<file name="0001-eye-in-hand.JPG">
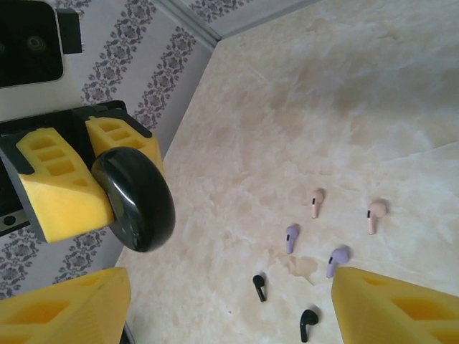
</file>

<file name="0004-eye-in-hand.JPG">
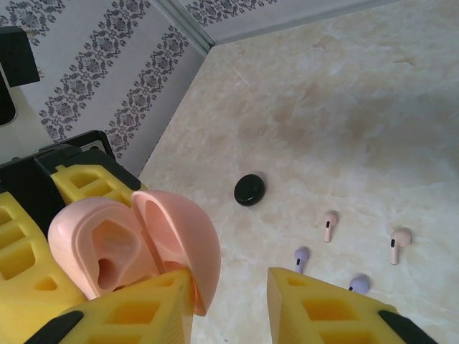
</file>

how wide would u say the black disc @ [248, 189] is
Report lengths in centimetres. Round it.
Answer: 5
